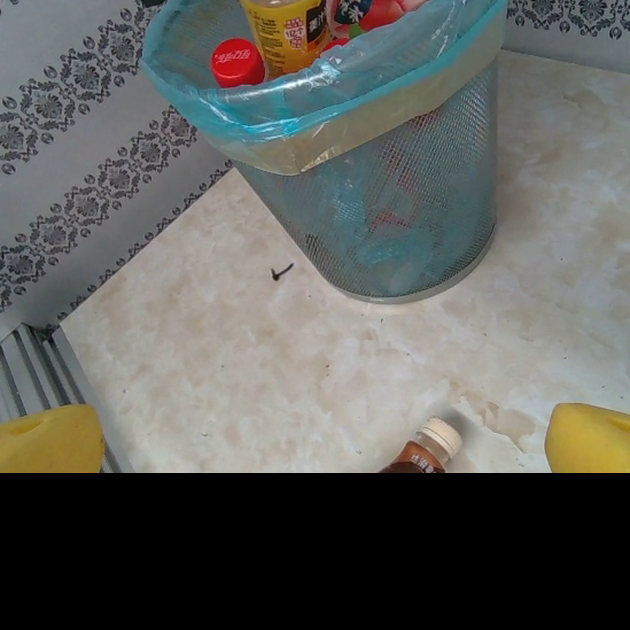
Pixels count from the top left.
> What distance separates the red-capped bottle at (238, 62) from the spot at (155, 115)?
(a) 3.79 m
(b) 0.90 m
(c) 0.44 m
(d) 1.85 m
c
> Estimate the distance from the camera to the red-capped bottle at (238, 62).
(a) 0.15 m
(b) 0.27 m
b
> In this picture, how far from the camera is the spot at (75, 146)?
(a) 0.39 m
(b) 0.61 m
b
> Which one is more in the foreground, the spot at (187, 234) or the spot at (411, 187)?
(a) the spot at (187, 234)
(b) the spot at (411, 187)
b
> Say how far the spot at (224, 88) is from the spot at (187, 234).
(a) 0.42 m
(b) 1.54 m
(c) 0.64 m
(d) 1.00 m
a
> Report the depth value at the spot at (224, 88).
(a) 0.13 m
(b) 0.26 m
b
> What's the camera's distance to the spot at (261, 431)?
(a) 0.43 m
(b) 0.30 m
a
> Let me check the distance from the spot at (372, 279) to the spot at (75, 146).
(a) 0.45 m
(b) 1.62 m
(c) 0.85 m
a
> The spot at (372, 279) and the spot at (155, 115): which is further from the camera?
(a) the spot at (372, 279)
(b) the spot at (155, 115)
b
